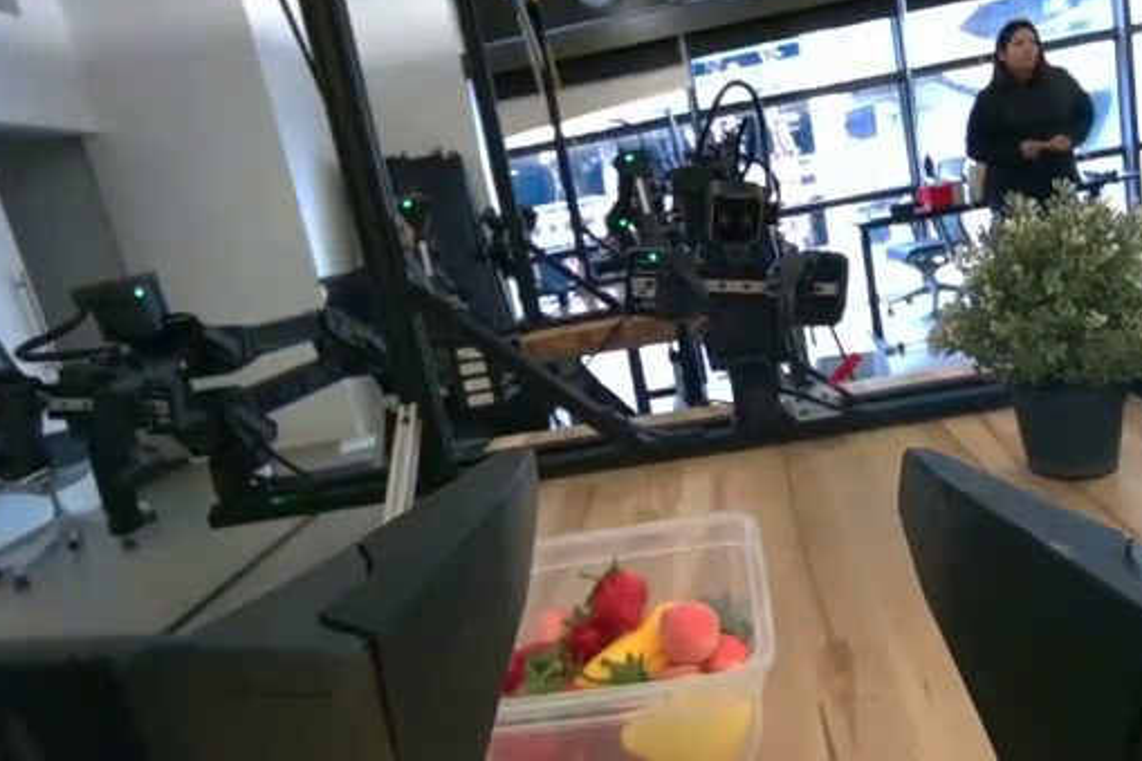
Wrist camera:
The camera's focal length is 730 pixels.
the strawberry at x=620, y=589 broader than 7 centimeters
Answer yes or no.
no
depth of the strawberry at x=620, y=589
41.8 centimeters
